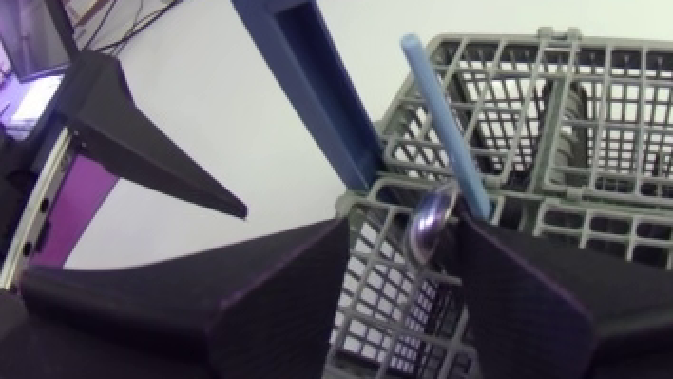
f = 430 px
Question: Compute the depth of the spot at (249, 119) in camera coordinates. [cm] Format: JSON
Answer: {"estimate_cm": 42.3}

Question: Compute the depth of the spot at (59, 117) in camera coordinates. [cm] Format: JSON
Answer: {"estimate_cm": 15.3}

Question: Compute the depth of the spot at (377, 204) in camera coordinates. [cm] Format: JSON
Answer: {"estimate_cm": 14.4}

Question: Compute the depth of the spot at (166, 119) in camera coordinates. [cm] Format: JSON
Answer: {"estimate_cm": 50.8}

Question: Compute the depth of the spot at (194, 80) in camera coordinates. [cm] Format: JSON
Answer: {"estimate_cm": 52.7}

Question: Compute the depth of the spot at (113, 8) in camera coordinates. [cm] Format: JSON
Answer: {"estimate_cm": 104.6}

Question: What's the depth to the spot at (113, 48)? [cm] Format: JSON
Answer: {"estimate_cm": 79.2}

Question: What is the true 3D distance from the spot at (113, 48) to the spot at (377, 204)? [cm] Format: JSON
Answer: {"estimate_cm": 86.1}

